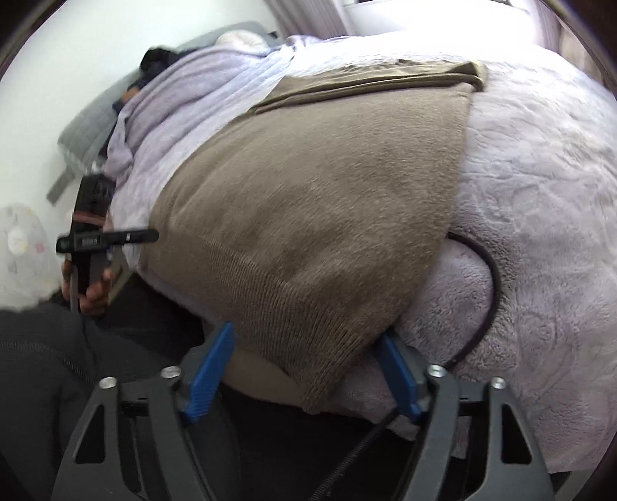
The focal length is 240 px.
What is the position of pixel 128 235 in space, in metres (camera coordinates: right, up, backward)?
(-0.200, 0.033, -0.220)

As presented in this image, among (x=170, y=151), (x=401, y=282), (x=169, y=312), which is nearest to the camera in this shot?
(x=401, y=282)

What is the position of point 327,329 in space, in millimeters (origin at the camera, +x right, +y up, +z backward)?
(12, -32, -111)

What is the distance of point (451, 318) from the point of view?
8.4 centimetres

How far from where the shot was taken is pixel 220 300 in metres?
0.175

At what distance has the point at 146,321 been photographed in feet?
0.842

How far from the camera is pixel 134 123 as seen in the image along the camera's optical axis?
608 millimetres

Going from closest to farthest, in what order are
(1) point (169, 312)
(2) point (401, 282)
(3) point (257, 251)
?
(2) point (401, 282) < (3) point (257, 251) < (1) point (169, 312)

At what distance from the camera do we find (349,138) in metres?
0.162

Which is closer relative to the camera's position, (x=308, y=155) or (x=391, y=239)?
(x=391, y=239)

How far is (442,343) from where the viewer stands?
0.278ft

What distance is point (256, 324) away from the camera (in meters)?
0.146

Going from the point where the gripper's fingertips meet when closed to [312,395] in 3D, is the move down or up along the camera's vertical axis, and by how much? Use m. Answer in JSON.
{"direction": "down", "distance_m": 0.035}

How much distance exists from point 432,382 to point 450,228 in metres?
0.069

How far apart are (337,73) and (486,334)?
0.537 m

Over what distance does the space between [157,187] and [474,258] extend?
19.51 inches

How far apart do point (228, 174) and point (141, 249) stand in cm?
18.2

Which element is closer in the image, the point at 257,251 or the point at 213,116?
the point at 257,251

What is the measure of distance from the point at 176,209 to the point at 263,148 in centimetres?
13.1

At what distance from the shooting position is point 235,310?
0.531 feet

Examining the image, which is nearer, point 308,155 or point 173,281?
point 308,155

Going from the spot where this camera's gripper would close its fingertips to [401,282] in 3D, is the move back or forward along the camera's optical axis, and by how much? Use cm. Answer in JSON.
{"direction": "back", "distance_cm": 3.3}

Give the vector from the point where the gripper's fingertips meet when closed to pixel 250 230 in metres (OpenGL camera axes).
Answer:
(-0.038, 0.060, -0.033)

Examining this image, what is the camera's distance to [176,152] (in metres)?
0.490

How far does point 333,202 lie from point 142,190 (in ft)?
1.690

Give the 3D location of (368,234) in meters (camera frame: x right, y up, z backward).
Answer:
(0.031, 0.014, -0.111)

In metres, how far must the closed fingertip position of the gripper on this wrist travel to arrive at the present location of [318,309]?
0.022
